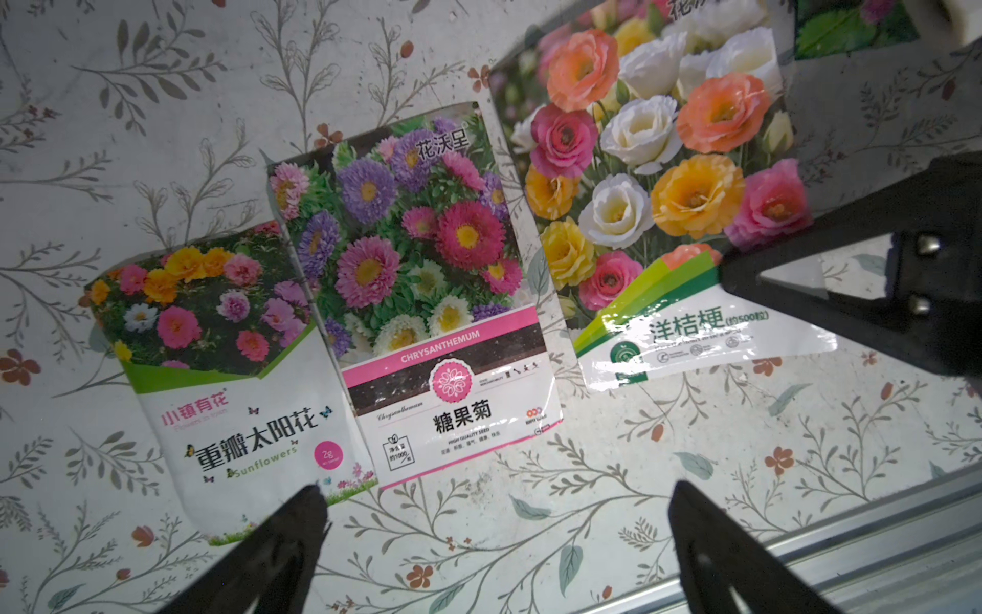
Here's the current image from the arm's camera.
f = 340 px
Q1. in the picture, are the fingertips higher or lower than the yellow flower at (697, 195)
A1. In the picture, the fingertips appear lower than the yellow flower at (697, 195).

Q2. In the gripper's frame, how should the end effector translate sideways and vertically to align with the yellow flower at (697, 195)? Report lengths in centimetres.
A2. The gripper should go 9.4 centimetres right and 6.0 centimetres up.

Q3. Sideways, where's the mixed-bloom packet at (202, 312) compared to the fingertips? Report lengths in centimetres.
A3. Close to 14.9 centimetres left.

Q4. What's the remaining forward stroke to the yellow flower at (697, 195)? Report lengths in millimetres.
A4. 98 millimetres from the fingertips.

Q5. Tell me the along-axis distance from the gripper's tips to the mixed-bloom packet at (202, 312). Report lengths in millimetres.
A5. Roughly 95 millimetres.

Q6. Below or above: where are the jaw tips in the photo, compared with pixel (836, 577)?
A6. In the photo, the jaw tips are above pixel (836, 577).

